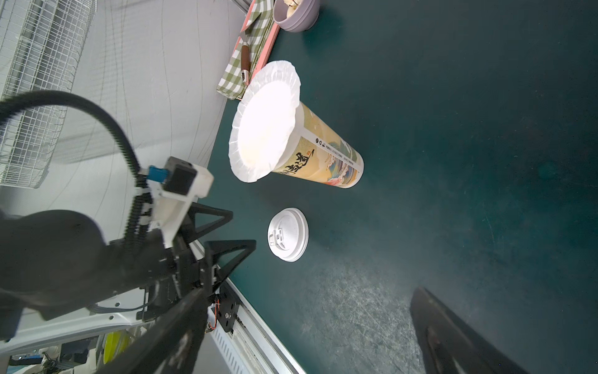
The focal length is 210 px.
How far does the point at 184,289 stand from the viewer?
0.25 meters

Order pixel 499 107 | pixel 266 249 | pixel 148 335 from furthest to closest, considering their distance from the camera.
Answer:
pixel 266 249, pixel 499 107, pixel 148 335

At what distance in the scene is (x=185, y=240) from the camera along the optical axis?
0.844 ft

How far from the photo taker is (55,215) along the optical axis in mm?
158

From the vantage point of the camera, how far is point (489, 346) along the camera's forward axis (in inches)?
2.42

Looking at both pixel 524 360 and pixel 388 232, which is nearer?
pixel 524 360

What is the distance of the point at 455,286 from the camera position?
0.740 ft

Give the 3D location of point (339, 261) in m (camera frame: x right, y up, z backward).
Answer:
(0.057, -0.110, -0.319)

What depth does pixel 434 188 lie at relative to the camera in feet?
0.84

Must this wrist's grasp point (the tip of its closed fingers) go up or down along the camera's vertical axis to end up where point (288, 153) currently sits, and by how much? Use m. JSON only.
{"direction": "up", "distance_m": 0.078}

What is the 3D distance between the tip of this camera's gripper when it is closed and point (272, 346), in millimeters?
351

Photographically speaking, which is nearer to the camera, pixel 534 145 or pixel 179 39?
pixel 534 145

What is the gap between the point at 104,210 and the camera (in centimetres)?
60.8

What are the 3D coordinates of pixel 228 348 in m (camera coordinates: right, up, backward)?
(-0.156, -0.324, -0.442)

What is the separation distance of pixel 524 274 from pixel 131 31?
874 mm

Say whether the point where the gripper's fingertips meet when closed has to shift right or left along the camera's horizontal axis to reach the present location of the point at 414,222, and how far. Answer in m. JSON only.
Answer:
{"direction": "right", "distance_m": 0.140}

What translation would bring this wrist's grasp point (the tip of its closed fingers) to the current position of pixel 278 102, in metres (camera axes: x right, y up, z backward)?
(-0.024, 0.125, -0.109)

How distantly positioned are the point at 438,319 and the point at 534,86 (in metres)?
0.28

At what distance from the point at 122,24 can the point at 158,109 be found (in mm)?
198

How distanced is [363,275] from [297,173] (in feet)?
0.55

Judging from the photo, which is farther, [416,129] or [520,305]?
[416,129]

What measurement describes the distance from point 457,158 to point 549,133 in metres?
0.07

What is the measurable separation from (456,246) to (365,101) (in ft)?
0.77

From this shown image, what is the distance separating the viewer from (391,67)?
329mm

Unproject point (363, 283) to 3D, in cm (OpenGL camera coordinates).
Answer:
(8.5, -12.8, -28.8)

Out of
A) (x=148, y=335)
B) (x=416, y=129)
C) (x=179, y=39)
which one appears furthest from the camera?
(x=179, y=39)

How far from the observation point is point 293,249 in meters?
0.36
